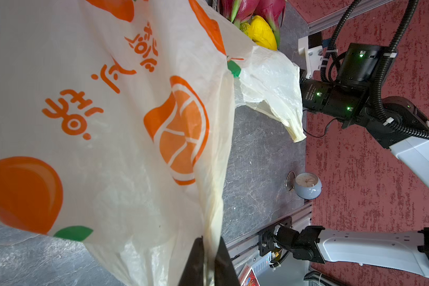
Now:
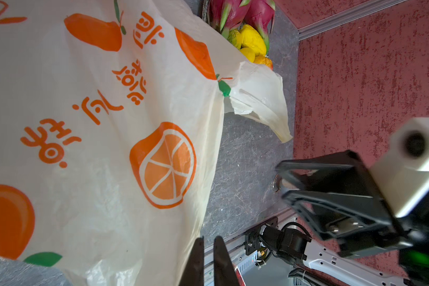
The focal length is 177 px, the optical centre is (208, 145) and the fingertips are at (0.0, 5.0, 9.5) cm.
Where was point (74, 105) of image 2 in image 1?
[93, 75]
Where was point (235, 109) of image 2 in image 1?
[245, 95]
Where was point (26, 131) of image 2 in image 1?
[47, 103]
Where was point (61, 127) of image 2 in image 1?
[82, 97]
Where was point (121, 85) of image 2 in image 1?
[135, 53]
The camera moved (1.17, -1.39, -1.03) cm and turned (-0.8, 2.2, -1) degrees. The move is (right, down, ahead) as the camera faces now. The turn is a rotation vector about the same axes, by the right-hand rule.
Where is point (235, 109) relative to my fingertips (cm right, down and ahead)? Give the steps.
In image 1: (245, 95)
Lens distortion: small
With the camera's turn undone = (245, 95) rotated by (0.8, -2.2, 1) degrees = (239, 93)
Parallax in y = 93 - 109 = -16 px
Pixels from centre = 93 - 145 = -52 px
Depth = (focal length * move down - pixels from centre * move ahead) / parallax = (177 * (-1.39) - (-52) * (-1.03)) / (-16) = (-246.03 - 53.56) / (-16) = -299.59 / (-16) = 18.7 cm
Right of the camera = (x - centre x) * depth / focal length = (235 - 208) * 18.7 / 177 = 2.9 cm
Down from the camera = (y - centre y) * depth / focal length = (109 - 145) * 18.7 / 177 = -3.8 cm
From the fingertips = (right, down, depth) - fingertips = (2.9, -3.8, 18.7) - (0.0, 5.0, 9.5) = (2.9, -8.8, 9.2) cm
Between the fingers? no
